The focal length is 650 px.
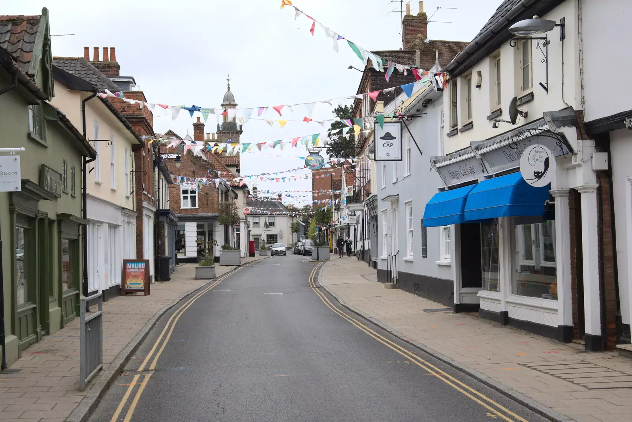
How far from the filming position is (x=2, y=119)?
9.88 metres

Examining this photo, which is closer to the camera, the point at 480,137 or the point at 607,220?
the point at 607,220

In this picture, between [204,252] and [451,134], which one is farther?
[204,252]

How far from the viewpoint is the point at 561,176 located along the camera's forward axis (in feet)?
36.7

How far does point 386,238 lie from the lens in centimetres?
2753

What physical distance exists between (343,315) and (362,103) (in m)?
24.8

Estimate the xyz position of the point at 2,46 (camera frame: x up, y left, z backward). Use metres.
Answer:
(2.90, 5.51, -11.41)

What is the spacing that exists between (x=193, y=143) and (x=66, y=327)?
8.99 metres

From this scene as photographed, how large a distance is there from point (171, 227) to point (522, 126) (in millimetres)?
31311

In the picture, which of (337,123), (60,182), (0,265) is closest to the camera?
(0,265)

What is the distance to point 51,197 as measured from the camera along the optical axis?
41.3 ft

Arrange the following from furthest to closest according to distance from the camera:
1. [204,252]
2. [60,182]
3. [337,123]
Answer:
[337,123] → [204,252] → [60,182]

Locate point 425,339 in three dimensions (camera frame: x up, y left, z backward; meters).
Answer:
(-2.47, -2.11, -12.48)

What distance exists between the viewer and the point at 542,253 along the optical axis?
1227 cm

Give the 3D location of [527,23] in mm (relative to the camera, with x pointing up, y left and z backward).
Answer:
(2969, -3349, -10242)

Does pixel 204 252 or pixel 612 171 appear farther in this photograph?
pixel 204 252

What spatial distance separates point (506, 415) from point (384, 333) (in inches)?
263

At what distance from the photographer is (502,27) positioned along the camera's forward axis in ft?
41.7

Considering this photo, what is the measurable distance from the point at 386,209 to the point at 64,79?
1413cm

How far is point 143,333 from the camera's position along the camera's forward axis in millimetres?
13266

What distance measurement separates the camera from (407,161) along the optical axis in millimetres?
22594

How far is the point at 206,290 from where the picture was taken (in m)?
25.4

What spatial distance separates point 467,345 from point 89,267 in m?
12.7
